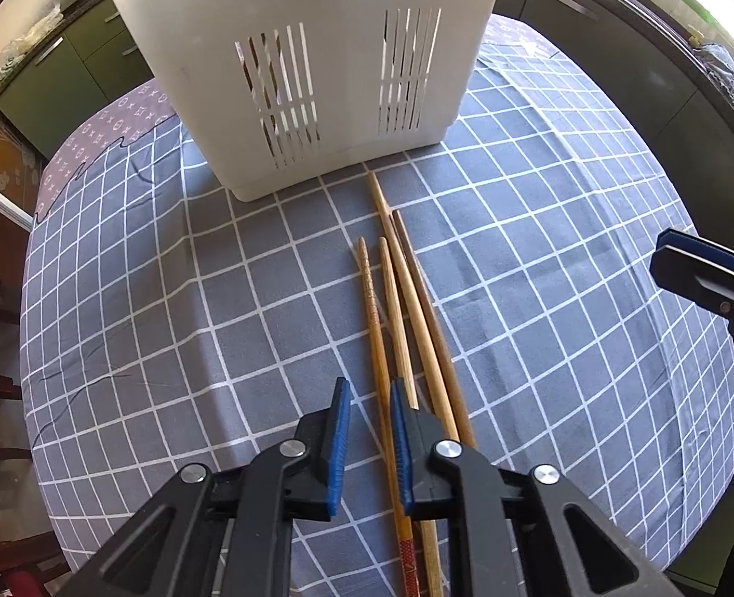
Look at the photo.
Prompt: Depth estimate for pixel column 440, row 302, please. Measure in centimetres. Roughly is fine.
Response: 15 cm

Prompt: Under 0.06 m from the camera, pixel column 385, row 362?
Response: no

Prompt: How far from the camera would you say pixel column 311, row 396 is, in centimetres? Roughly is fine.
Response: 14 cm

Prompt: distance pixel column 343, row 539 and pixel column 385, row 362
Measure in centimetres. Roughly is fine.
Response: 9 cm

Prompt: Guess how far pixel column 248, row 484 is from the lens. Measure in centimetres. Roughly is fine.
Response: 6 cm

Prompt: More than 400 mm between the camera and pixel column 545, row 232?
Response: no

